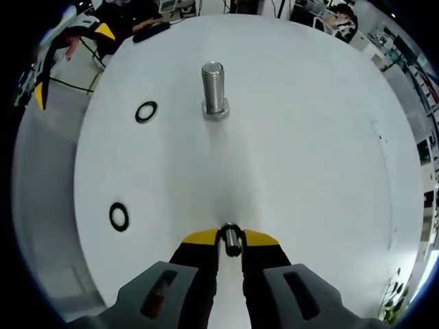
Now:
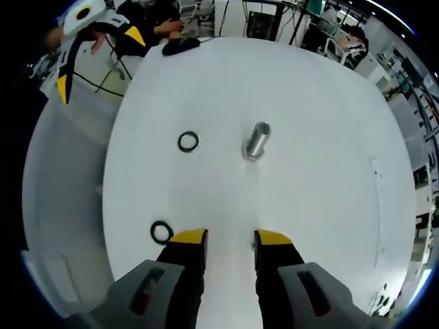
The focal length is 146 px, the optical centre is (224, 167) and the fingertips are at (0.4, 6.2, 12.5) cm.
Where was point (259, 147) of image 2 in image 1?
[218, 99]
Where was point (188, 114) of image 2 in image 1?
[154, 89]
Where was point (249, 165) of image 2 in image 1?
[212, 126]
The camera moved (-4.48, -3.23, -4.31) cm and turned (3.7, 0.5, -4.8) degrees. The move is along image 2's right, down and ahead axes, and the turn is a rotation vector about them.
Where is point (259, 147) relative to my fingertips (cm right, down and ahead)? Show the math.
Match in image 1: (218, 99)
Lens distortion: small
Corrected for the turn = (218, 99) rotated by (-3.7, -0.5, 4.8) degrees = (222, 110)
Shift in x = 222 - 259 = -37 px
Pixels from centre = 222 - 224 = -2 px
Depth = (focal length × move right - pixels from centre × move ahead) / shift = (146 × (-4.48) - (-2) × (-4.31)) / (-37) = (-654.08 - 8.62) / (-37) = -662.7 / (-37) = 17.9 cm
Right of the camera = (x - centre x) × depth / focal length = (259 - 224) × 17.9 / 146 = 4.3 cm
Down from the camera = (y - centre y) × depth / focal length = (147 - 167) × 17.9 / 146 = -2.5 cm
From the fingertips = (right, down, depth) - fingertips = (4.3, -2.5, 17.9) - (0.4, 6.2, 12.5) = (3.9, -8.7, 5.4) cm
Is that point where the fingertips would close? no
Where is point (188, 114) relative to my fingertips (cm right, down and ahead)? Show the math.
Match in image 1: (154, 89)
Lens distortion: too large to triangulate
Estimated depth ≈ 22.4 cm
Right of the camera ≈ -6.0 cm
Down from the camera ≈ -8.7 cm
From the fingertips = (right, down, depth) - fingertips = (-6.0, -8.7, 22.4) - (0.4, 6.2, 12.5) = (-6.4, -14.9, 9.9) cm
Is that point where the fingertips would close? no
